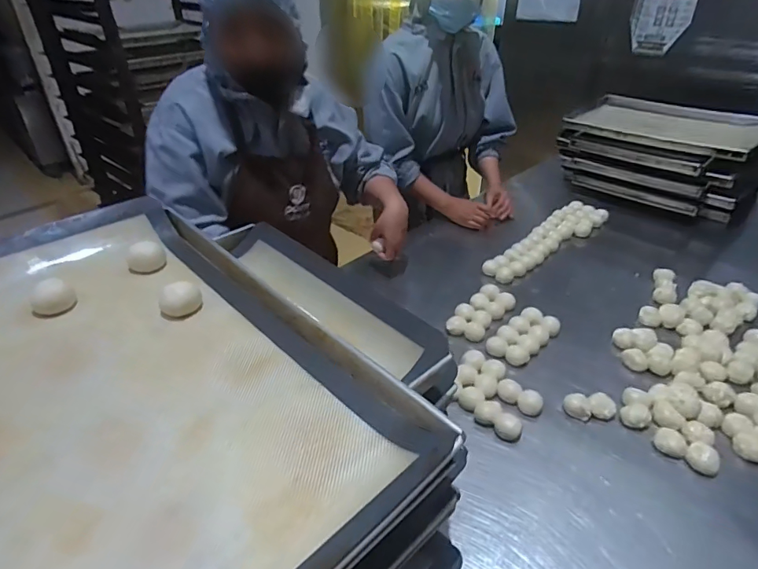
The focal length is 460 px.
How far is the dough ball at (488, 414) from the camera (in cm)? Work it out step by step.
Edges: (473, 412), (502, 412)
Actual span ≈ 4.9 cm
Span in the image = 502 - 473 = 29 px
Depth = focal length * actual span / span in the image = 460 * 4.9 / 29 = 77.7 cm
